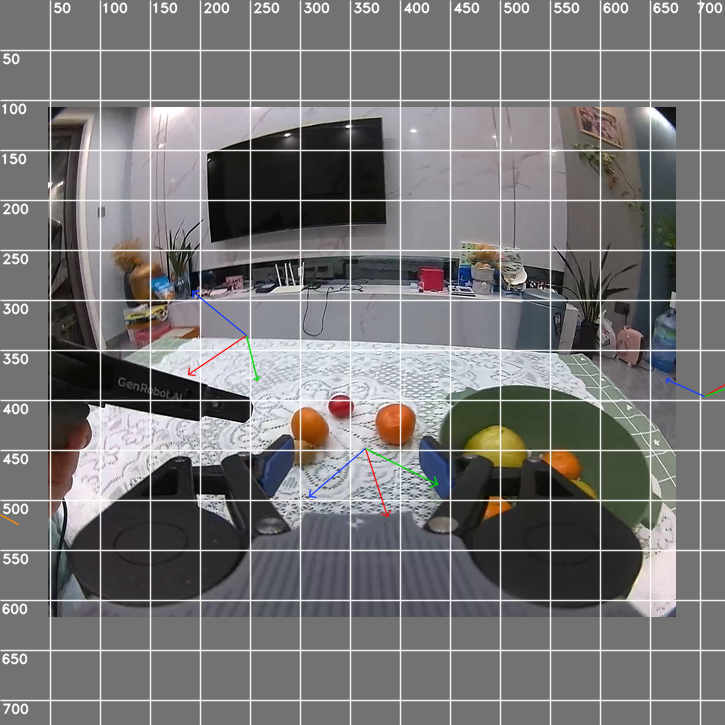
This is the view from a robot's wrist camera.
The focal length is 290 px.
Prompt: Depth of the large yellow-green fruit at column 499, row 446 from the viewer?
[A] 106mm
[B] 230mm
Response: B

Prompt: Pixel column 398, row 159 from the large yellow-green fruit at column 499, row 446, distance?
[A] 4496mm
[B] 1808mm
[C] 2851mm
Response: B

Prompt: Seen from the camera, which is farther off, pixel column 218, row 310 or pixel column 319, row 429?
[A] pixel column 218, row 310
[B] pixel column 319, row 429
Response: A

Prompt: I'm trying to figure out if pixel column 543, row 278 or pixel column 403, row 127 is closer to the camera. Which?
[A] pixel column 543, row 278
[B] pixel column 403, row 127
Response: B

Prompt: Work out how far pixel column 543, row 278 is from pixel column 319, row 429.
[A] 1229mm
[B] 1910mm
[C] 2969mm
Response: B

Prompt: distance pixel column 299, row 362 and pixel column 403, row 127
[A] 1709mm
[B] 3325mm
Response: A

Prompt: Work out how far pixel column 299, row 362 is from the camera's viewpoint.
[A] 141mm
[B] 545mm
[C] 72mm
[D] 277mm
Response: B

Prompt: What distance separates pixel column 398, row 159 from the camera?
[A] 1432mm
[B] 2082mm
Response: A

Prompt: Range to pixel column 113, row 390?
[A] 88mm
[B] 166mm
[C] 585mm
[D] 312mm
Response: A

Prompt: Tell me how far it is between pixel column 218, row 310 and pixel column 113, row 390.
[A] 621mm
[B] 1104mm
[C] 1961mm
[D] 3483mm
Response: C

